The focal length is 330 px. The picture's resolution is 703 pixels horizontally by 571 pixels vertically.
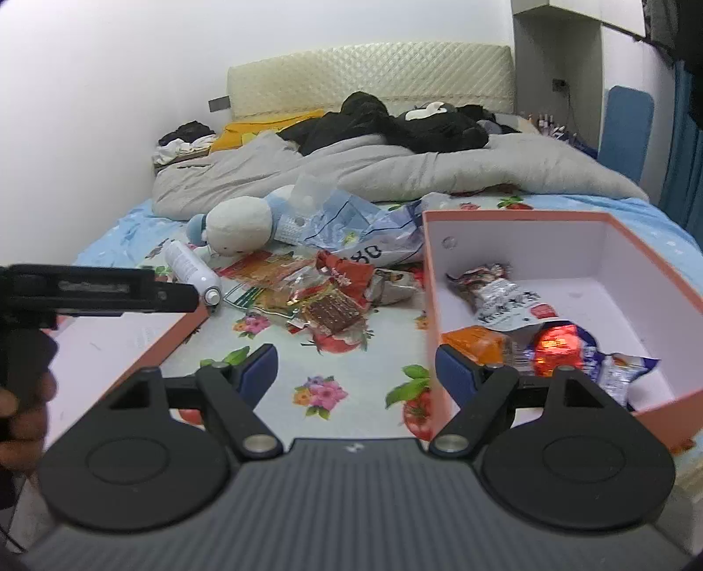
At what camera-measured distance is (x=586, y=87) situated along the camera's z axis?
4.486ft

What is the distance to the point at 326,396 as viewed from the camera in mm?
332

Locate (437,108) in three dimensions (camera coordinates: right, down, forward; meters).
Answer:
(0.401, -0.818, 1.446)

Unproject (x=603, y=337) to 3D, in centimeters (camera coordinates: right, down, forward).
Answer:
(33.0, 8.7, 34.0)

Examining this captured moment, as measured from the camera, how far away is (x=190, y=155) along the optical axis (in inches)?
67.32

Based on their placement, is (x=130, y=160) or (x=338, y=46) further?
(x=338, y=46)

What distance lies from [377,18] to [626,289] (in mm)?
2033

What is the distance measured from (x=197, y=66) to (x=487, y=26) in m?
1.970

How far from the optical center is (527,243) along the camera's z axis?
0.438m

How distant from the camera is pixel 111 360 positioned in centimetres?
38.3

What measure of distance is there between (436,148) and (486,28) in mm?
1506

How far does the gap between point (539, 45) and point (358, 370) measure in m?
2.260

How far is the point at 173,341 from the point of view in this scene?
40.3 centimetres

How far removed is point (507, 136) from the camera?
1.046 metres

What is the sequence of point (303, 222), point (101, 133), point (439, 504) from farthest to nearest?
point (101, 133) → point (303, 222) → point (439, 504)

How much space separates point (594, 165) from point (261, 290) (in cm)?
96.3

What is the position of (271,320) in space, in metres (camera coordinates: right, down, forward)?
(-0.123, 0.069, 0.456)

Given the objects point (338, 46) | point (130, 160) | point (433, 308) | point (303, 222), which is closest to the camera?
point (433, 308)

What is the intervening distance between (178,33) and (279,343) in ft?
8.137

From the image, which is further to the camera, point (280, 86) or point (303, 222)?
point (280, 86)

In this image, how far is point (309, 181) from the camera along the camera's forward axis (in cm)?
59.6

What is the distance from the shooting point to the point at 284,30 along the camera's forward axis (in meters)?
1.637

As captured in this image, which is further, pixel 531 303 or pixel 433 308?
pixel 531 303
